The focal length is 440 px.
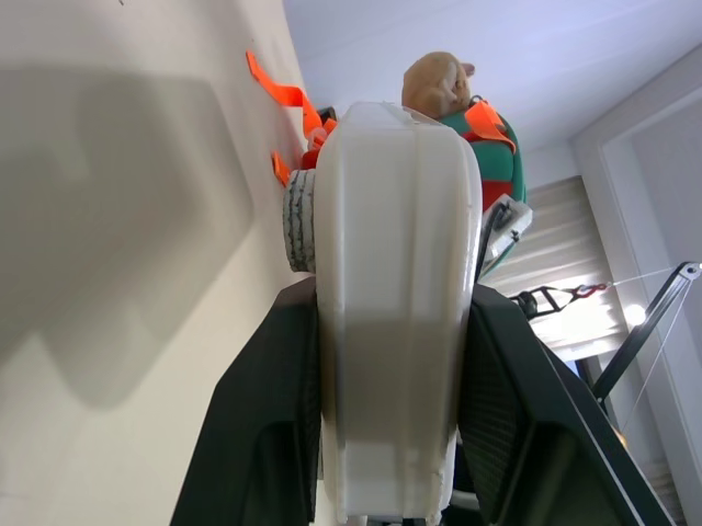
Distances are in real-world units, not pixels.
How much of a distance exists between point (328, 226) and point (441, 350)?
0.028 m

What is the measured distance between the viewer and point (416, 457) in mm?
83

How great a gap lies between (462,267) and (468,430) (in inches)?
1.13

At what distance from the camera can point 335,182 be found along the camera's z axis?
0.070 meters

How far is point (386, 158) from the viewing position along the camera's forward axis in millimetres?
69

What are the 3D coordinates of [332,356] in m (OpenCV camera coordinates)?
(-0.003, 0.016, 0.075)

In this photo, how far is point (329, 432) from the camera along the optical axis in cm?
8.3

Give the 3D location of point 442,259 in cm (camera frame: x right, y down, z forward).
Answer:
(1.5, -0.1, 6.9)

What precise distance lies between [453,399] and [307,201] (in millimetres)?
44

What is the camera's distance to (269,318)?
0.075m

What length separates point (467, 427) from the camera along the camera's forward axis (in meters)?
0.075

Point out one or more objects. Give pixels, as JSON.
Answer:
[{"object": "tripod", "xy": [646, 330]}]

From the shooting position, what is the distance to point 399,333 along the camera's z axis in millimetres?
72

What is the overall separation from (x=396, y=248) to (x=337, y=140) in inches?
0.80

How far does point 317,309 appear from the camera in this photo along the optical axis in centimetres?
7.6
